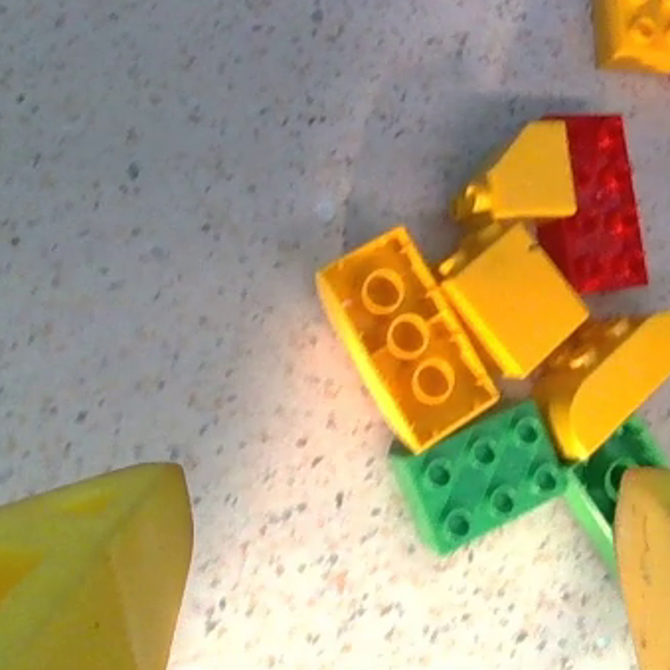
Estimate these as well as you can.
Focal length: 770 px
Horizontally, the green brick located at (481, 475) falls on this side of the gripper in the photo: right
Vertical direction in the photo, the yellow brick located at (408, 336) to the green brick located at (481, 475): down.
